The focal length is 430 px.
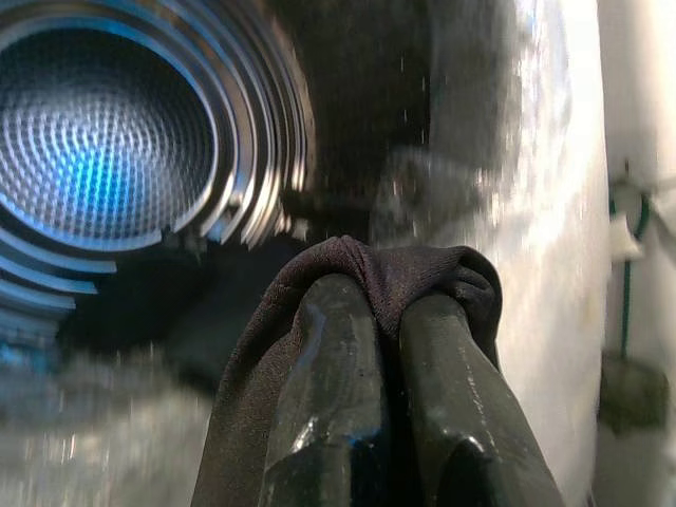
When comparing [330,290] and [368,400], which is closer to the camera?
[368,400]

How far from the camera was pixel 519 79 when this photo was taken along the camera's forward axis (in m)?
0.265

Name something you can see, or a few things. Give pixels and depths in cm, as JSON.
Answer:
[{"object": "washing machine drum", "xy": [100, 132], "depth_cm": 60.3}]

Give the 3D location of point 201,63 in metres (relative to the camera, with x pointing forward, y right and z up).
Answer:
(0.662, -0.215, 0.295)

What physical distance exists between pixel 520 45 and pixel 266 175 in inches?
19.87

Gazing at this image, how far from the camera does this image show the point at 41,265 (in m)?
0.568

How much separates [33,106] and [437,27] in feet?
1.738

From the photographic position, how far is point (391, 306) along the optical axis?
80 mm

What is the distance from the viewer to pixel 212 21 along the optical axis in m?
0.650

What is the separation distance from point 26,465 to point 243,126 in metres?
0.612

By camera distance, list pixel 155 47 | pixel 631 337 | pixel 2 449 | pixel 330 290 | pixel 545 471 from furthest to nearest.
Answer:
pixel 155 47
pixel 631 337
pixel 2 449
pixel 330 290
pixel 545 471

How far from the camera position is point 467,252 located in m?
0.093

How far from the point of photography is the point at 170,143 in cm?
65.1

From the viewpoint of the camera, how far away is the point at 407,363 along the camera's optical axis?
68mm

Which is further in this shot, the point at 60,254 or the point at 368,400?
the point at 60,254

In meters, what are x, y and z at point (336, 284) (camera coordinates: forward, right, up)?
(0.087, 0.000, -0.007)

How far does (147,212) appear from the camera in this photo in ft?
2.084

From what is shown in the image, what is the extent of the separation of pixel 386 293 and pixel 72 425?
17.0 cm
